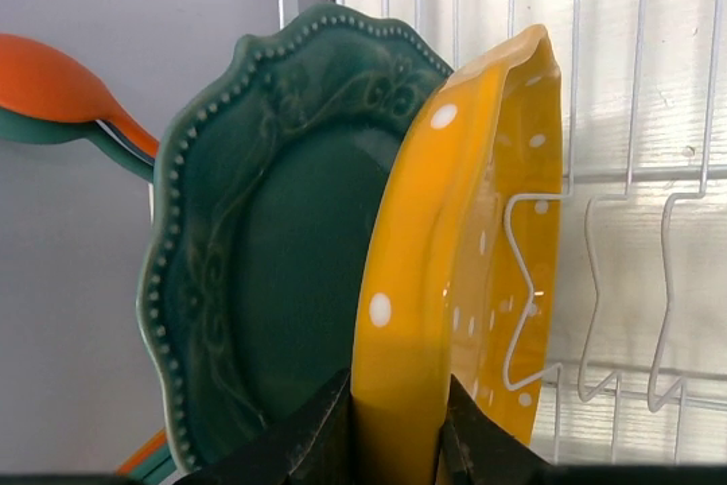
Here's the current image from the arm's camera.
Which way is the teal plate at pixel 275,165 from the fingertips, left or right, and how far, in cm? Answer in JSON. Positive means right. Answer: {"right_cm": -4.0}
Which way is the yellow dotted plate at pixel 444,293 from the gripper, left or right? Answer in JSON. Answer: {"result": "right"}
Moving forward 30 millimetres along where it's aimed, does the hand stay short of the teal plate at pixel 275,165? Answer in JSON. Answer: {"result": true}
